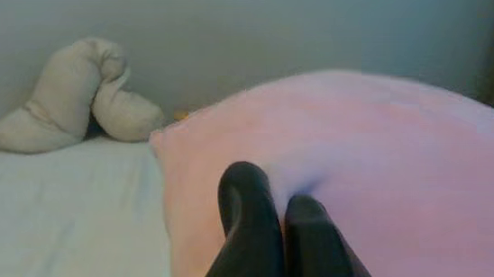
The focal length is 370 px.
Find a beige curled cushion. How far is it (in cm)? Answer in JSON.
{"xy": [76, 94], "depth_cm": 101.6}
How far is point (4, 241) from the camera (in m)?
0.633
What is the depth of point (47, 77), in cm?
103.0
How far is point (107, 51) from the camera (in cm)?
104.1
